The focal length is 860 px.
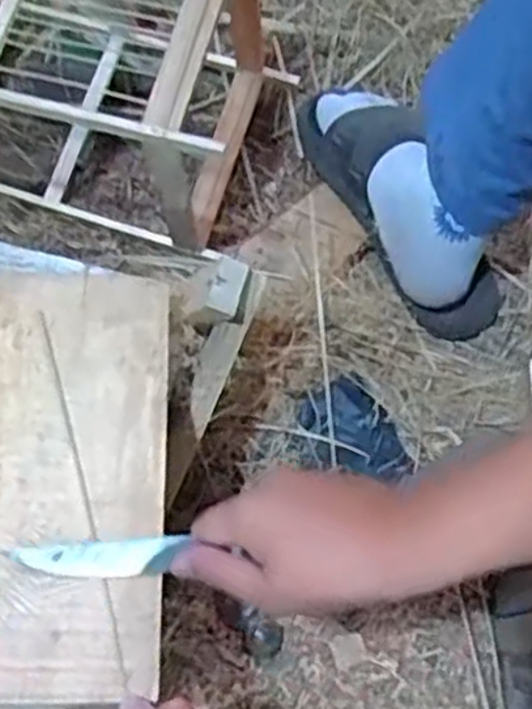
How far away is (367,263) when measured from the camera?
0.83m

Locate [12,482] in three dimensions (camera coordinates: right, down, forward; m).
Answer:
(-0.154, 0.078, 0.517)

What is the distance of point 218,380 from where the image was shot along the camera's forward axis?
61.5 centimetres

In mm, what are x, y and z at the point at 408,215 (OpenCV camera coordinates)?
(127, -124, 765)

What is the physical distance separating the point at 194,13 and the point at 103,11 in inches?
10.69

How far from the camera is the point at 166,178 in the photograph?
0.72 metres

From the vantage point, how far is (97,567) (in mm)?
496

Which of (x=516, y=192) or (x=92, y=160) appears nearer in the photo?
(x=516, y=192)

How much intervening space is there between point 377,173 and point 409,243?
0.238 ft

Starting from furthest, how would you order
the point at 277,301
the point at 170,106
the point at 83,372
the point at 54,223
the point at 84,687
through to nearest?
the point at 54,223 > the point at 277,301 > the point at 170,106 > the point at 83,372 > the point at 84,687

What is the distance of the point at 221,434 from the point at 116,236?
245 millimetres

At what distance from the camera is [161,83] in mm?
648

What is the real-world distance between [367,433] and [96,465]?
0.864 ft

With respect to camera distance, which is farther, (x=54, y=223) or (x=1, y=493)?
(x=54, y=223)

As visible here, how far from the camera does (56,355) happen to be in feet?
1.87

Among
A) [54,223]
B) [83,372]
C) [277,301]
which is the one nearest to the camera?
[83,372]

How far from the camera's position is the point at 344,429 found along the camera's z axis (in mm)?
719

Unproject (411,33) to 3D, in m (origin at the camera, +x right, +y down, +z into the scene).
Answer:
(0.145, -0.322, 0.865)

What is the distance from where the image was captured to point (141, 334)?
0.59 m

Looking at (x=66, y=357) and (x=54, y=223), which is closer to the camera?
(x=66, y=357)

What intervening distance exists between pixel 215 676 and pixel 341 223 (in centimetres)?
43.0

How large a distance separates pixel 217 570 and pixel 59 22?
62.3 centimetres

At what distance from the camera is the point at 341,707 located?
0.66 metres
